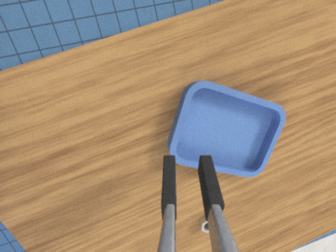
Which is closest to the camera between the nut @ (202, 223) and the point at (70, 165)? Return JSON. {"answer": "point at (70, 165)"}
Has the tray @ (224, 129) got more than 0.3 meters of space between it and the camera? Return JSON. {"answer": false}
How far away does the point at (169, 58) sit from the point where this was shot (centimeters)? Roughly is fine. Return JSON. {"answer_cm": 14}
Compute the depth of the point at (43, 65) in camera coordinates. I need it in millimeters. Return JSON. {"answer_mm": 120}
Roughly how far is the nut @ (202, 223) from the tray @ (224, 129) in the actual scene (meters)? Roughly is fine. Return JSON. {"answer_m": 0.11}
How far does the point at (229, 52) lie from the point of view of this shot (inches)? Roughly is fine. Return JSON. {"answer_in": 6}
